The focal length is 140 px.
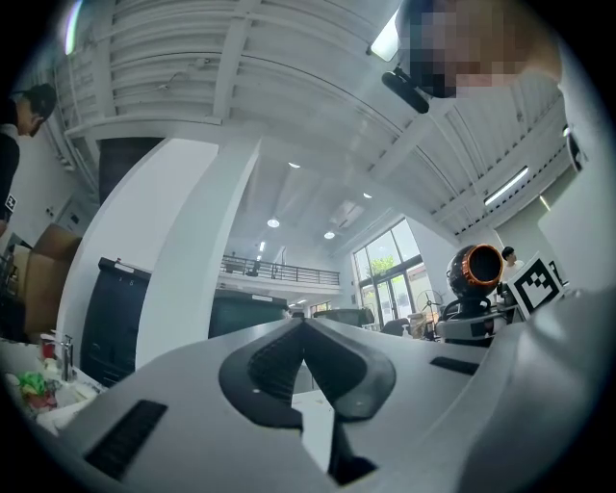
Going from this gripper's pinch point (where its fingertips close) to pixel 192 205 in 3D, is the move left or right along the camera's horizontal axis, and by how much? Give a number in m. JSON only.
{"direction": "left", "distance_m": 0.517}

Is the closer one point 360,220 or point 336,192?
point 336,192

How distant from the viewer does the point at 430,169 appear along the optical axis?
1601 millimetres

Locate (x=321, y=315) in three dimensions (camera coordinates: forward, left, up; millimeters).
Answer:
(1258, -140, -629)

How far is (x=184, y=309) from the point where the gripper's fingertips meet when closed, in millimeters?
518

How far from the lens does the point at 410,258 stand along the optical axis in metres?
4.802

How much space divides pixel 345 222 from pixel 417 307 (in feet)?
14.746

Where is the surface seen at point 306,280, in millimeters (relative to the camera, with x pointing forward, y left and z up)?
(7053, 9, -1668)

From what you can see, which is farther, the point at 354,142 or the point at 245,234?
the point at 245,234

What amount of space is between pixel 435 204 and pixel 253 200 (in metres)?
5.996

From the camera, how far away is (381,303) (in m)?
5.673

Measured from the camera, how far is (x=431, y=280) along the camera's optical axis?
3736mm

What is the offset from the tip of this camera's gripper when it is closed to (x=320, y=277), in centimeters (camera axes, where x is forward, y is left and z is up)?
(731.2, -73.3, -155.2)

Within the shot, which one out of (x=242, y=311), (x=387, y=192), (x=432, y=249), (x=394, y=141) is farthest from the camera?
(x=432, y=249)

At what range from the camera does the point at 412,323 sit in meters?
3.843

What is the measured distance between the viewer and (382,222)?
597.0 cm

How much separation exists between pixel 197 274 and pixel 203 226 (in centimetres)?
20.6

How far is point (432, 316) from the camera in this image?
128.78 inches

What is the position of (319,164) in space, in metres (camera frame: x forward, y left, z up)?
(1.413, -0.131, 0.879)

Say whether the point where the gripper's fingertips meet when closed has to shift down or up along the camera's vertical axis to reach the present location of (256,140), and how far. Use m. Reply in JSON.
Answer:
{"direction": "up", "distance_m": 0.923}

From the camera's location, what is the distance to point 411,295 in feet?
14.808

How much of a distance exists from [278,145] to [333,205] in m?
4.732

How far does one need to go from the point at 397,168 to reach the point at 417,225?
396.5 cm

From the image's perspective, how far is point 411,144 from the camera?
119.4 cm

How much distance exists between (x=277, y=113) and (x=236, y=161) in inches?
34.11

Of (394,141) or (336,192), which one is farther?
(336,192)

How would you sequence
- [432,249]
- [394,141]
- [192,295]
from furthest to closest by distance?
1. [432,249]
2. [394,141]
3. [192,295]
